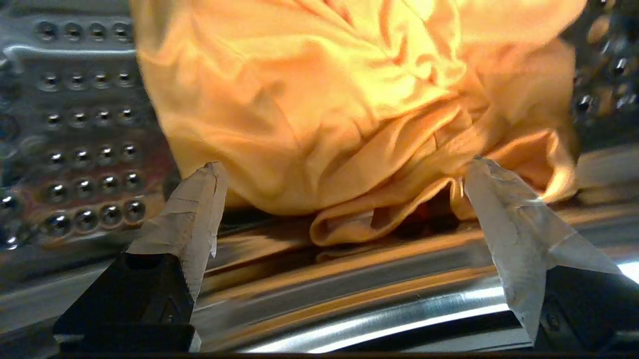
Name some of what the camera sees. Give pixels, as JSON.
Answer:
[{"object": "yellow-orange garment", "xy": [324, 109]}]

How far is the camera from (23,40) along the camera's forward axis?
0.157m
